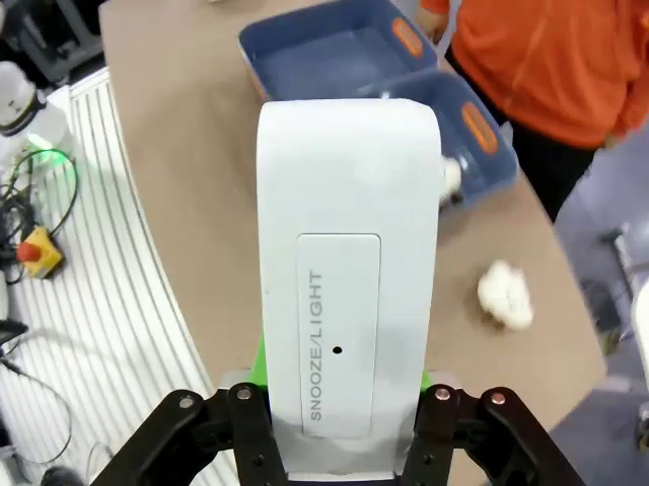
dist the surface at 493,54 to the surface at 212,469 (mm): 922
the surface at 478,113 ↔ the surface at 407,87 distance (mm): 117
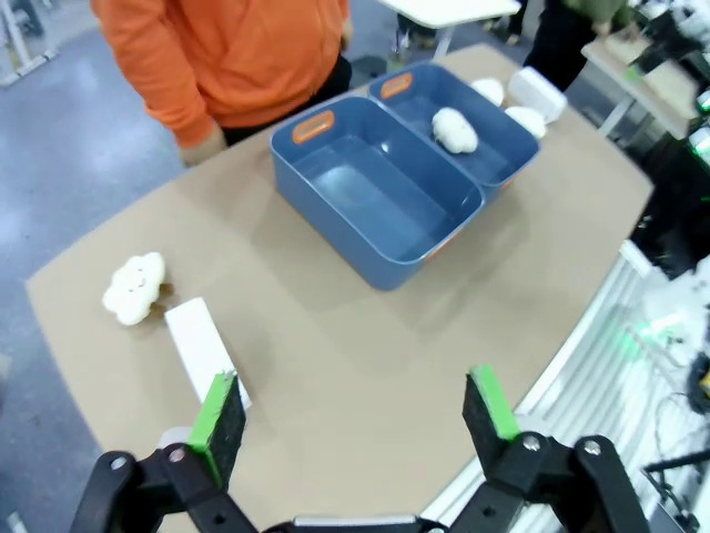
dist the surface at 134,366 to the surface at 660,433 (mm): 1026
the surface at 265,176 ↔ the surface at 298,190 distance (mm): 108
